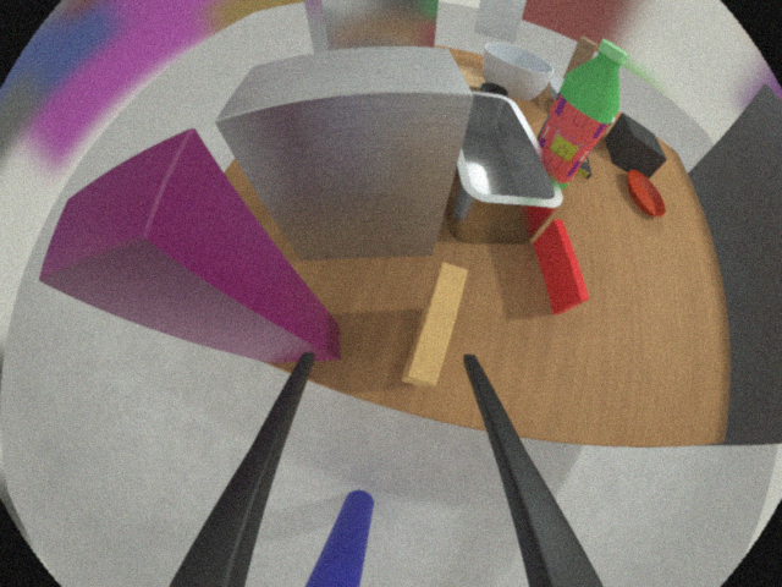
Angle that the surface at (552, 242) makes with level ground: 90°
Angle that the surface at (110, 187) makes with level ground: 0°
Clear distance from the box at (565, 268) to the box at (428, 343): 120mm
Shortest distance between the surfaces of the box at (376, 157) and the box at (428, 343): 54mm
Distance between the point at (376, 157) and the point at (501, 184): 210mm
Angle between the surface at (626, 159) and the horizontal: 90°
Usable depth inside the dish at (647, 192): 17mm
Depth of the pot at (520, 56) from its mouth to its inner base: 70mm
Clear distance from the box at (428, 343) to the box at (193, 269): 56mm
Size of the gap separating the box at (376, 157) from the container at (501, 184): 20mm
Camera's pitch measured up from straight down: 19°
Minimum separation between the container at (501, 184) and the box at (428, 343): 81mm
